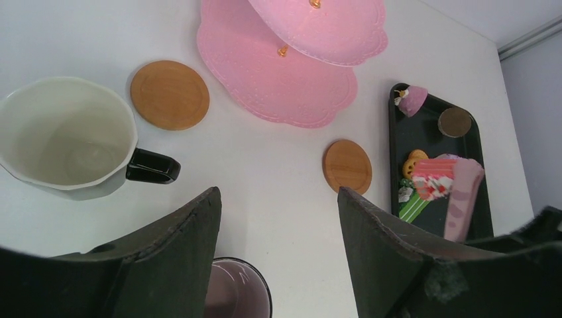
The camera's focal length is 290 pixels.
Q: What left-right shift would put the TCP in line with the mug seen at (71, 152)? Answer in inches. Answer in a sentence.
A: Relative to the jaws, the side-to-side position of the mug seen at (71, 152) is 8.0 in left.
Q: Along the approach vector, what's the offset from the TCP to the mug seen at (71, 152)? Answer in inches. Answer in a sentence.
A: Only counting the approach direction, the mug seen at (71, 152) is forward of the fingertip plane by 3.9 in.
